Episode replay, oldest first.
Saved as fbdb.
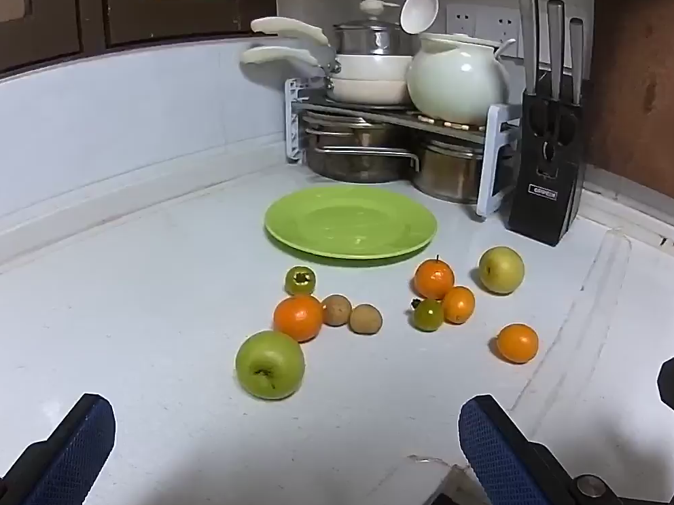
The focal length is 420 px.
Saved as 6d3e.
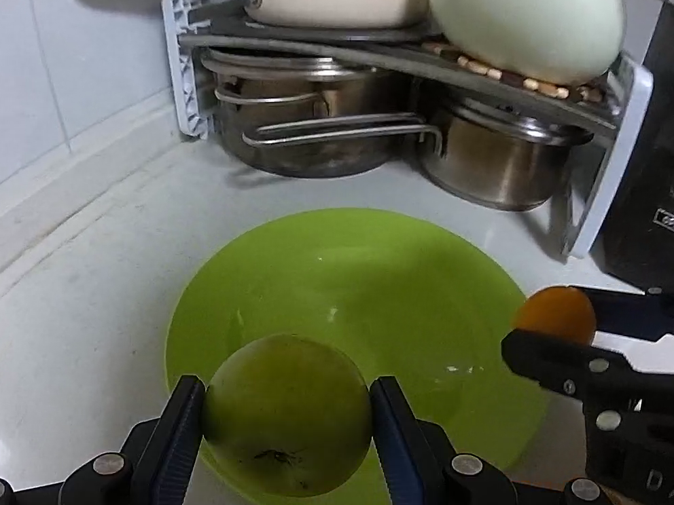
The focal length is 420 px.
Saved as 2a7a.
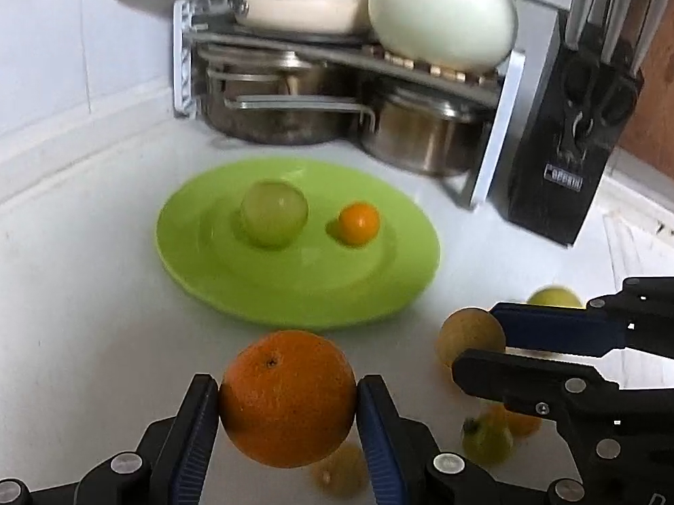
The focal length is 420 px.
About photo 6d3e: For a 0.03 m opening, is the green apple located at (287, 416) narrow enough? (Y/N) N
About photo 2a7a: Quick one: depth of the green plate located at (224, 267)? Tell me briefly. Looks like 0.294 m.
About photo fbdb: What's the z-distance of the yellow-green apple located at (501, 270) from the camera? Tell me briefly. About 0.378 m.
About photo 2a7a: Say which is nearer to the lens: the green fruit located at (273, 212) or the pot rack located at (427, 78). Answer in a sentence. The green fruit is closer to the camera.
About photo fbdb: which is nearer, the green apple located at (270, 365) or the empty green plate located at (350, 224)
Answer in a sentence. The closer one is the green apple.
